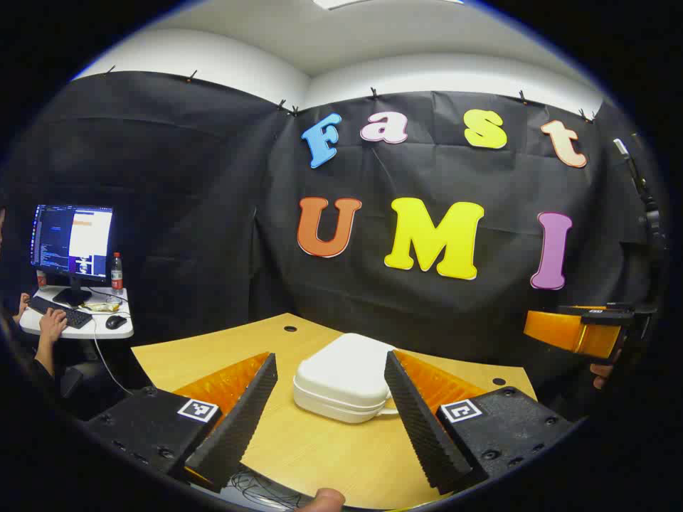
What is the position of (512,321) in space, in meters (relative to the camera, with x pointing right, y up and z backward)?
(0.610, -0.262, -0.616)

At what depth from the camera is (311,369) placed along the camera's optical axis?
0.401m

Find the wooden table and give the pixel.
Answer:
(325, 455)

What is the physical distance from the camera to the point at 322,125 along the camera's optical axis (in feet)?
3.337

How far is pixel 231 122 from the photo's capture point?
2.853 feet

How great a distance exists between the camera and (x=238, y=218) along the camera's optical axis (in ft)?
3.410

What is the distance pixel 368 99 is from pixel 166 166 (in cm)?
102.2

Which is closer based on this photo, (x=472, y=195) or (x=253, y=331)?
(x=472, y=195)

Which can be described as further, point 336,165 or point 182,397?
point 336,165

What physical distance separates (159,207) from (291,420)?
3.215 feet

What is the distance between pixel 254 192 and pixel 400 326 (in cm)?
99.1

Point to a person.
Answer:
(53,324)

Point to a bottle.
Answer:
(117, 274)

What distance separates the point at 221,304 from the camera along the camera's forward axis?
1014 millimetres

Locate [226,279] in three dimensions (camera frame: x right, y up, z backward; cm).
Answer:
(-56.6, -13.0, -102.8)

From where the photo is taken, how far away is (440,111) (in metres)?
0.737

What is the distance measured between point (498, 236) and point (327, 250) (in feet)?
2.243

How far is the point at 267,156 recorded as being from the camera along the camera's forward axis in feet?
3.572

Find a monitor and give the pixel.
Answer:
(72, 242)

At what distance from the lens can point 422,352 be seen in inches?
31.17

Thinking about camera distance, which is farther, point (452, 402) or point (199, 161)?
point (199, 161)
